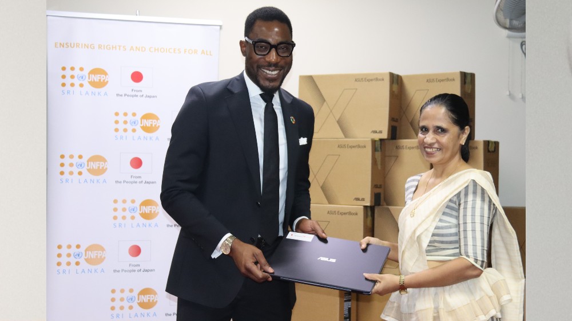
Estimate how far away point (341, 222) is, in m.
3.285
